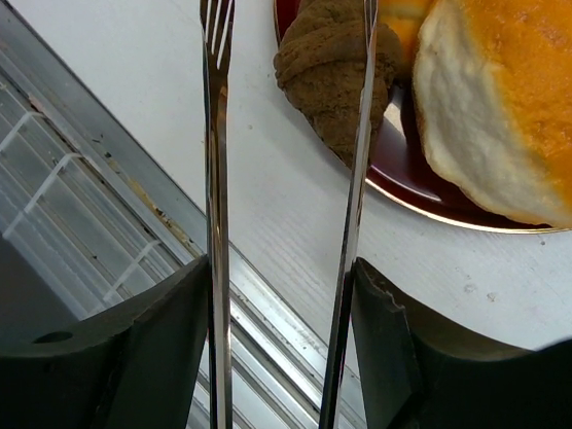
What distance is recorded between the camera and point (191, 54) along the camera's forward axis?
0.301m

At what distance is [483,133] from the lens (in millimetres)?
184

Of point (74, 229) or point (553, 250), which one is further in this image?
point (74, 229)

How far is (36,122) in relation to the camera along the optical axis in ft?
1.097

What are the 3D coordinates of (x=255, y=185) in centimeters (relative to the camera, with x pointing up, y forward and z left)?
(2.1, 29.4, 2.2)

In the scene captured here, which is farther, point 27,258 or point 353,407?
point 27,258

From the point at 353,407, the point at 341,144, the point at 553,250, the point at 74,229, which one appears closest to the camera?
the point at 341,144

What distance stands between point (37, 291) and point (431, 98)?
0.331m

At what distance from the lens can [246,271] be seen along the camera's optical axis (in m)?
0.304

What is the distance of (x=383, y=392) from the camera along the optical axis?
0.298ft

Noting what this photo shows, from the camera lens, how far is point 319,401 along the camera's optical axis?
29.7cm

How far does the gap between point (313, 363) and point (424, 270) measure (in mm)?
107

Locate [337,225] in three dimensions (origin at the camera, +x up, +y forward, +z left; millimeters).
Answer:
(-8, 284, -37)

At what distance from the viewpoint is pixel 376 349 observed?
0.323ft

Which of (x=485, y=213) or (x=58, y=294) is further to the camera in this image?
(x=58, y=294)

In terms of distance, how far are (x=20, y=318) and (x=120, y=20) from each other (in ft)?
0.836

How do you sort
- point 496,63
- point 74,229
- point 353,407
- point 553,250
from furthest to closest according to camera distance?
point 74,229
point 353,407
point 553,250
point 496,63

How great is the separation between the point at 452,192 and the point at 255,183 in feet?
0.441

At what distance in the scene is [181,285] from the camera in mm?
111

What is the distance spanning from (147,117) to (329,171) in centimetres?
14.4

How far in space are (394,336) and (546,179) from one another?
0.144 m

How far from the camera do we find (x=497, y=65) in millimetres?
173

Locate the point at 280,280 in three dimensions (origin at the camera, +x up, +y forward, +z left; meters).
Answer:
(-0.048, 0.293, 0.004)
